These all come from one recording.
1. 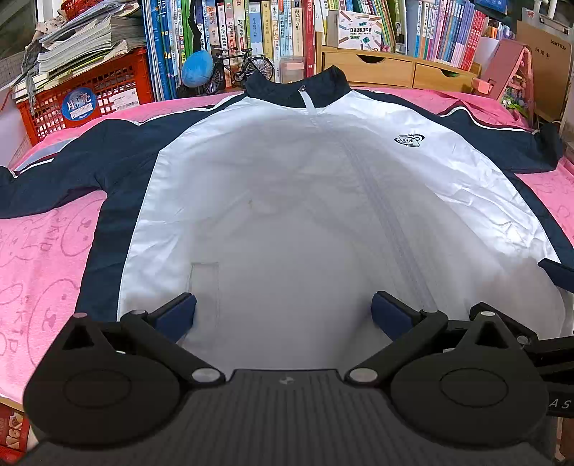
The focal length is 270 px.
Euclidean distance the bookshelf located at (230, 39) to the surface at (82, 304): 558 mm
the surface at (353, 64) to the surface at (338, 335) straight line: 571 mm
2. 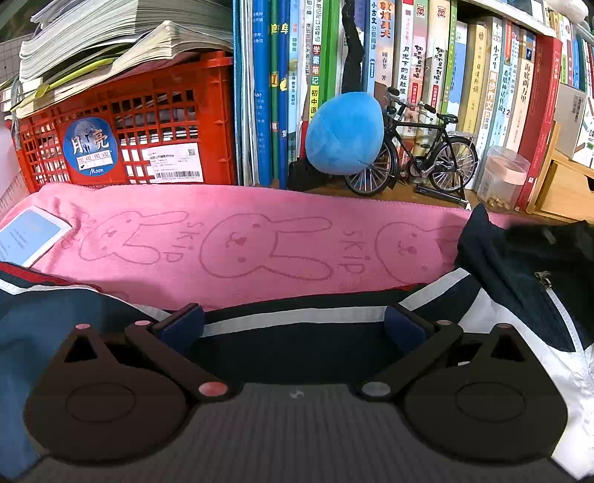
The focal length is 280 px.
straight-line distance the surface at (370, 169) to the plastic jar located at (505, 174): 165 mm
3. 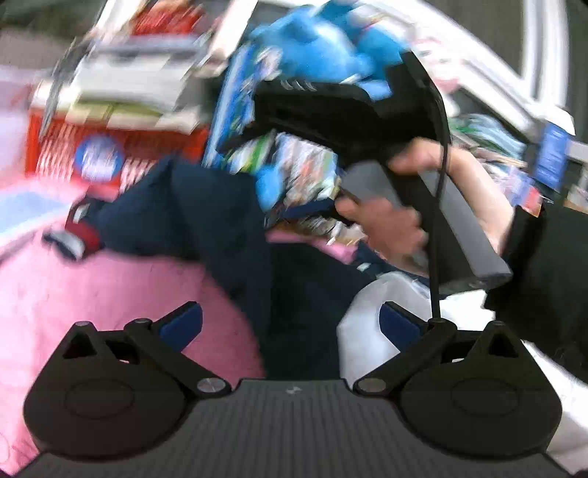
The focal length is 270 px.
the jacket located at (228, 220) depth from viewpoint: 224 mm
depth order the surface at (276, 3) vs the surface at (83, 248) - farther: the surface at (276, 3)
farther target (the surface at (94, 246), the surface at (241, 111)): the surface at (241, 111)
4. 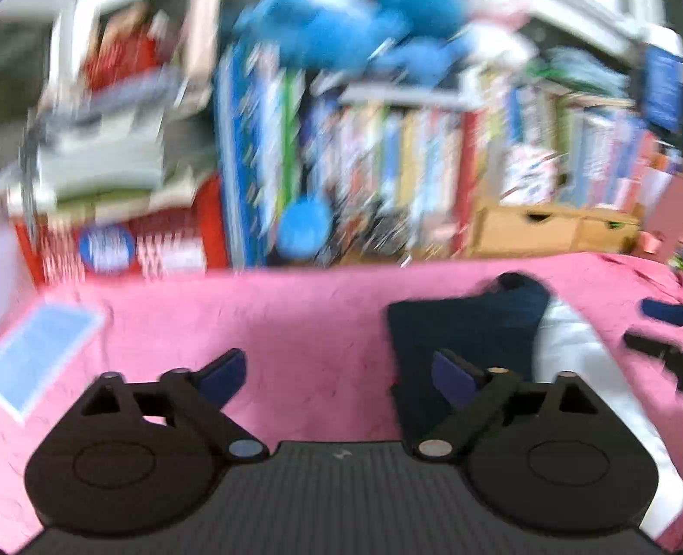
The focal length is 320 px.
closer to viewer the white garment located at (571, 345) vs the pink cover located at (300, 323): the white garment
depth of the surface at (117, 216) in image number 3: 224 mm
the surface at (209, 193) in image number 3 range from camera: 225 mm
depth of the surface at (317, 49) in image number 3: 375 mm
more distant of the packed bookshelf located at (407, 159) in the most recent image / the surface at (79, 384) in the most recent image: the packed bookshelf located at (407, 159) in the most recent image
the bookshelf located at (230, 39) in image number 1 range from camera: 453 mm
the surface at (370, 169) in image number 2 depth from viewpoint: 254 mm
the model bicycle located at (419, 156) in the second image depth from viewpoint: 265 mm
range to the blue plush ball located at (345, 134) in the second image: 208 mm
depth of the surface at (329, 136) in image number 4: 400 mm
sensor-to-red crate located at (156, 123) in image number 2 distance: 224 mm
